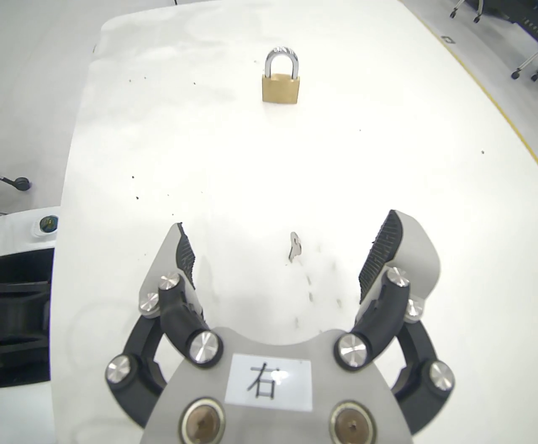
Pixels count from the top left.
### Based on the image, is the brass padlock more than 7 centimeters across?
No

### Compared with the brass padlock, is the thin metal key down or up in the picture?
Down

### If the robot picked up the silver shackle and carried it over to the thin metal key, would it move up or down in the image?
Down

